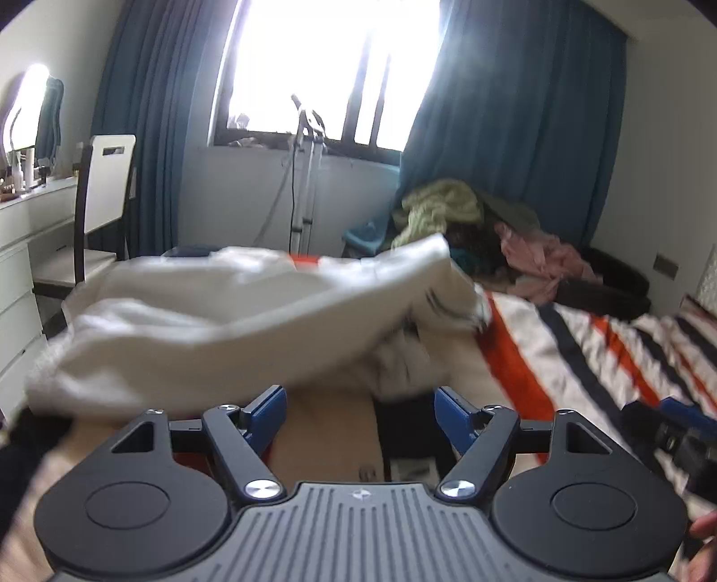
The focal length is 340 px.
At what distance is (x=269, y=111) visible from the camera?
1671mm

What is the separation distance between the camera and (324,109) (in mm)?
1722

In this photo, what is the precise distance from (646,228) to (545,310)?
4.912ft

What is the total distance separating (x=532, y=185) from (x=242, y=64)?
192.7 centimetres

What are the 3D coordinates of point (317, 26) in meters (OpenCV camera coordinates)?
(-0.281, -1.721, 1.452)

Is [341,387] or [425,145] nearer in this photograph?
[341,387]

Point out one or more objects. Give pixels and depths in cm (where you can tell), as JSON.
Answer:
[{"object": "white garment", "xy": [233, 323]}, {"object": "striped bed", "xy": [595, 354], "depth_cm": 67.4}]

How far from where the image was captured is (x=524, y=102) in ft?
5.102

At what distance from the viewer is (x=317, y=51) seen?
60.47 inches

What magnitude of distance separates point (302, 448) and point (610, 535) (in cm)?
33.0

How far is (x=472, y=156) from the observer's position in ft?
5.565

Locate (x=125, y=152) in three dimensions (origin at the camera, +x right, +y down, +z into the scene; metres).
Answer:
(-0.961, -0.651, 0.986)

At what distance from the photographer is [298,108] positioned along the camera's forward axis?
1358 mm

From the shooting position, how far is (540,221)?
192.8 centimetres

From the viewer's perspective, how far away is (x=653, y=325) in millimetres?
813

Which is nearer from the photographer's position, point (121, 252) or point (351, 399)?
point (351, 399)

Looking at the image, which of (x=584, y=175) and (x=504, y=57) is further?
(x=584, y=175)

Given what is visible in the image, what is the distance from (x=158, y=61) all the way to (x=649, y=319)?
2.529 metres
